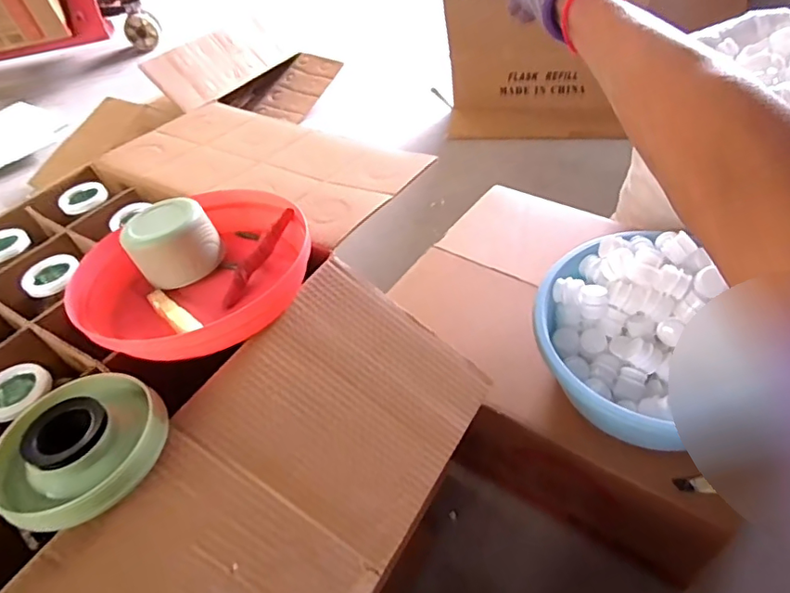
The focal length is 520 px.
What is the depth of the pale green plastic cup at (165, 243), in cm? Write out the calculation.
Edges: (150, 205), (198, 281)
Physical span across the view: about 9.2 cm
Span in the image = sqrt((198 - 150)^2 + (281 - 205)^2) = 90 px
Depth = focal length * physical span / span in the image = 520 * 9.2 / 90 = 53.2 cm
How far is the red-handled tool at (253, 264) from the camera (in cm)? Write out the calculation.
Edges: (291, 207), (223, 307)
Physical span across the view: about 12.5 cm
Span in the image = sqrt((291 - 223)^2 + (307 - 207)^2) = 121 px
Depth = focal length * physical span / span in the image = 520 * 12.5 / 121 = 53.7 cm
